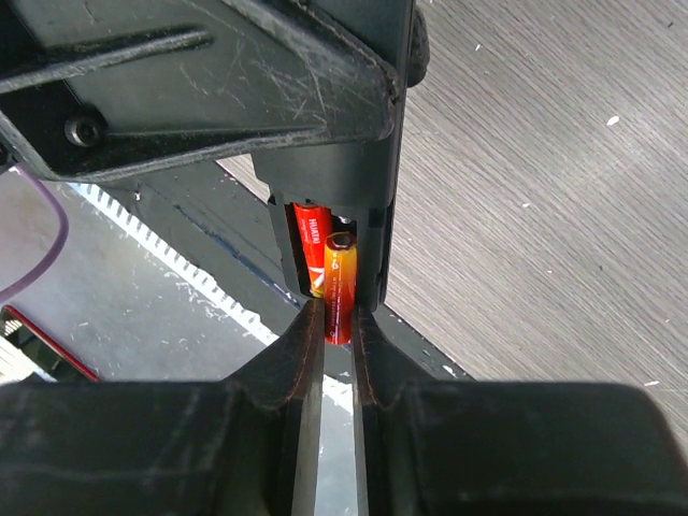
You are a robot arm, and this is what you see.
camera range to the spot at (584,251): 25.5 cm
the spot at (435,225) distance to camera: 27.9 cm
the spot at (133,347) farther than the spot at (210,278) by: 10.3 cm
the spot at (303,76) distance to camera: 7.5 cm
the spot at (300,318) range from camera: 12.1 cm
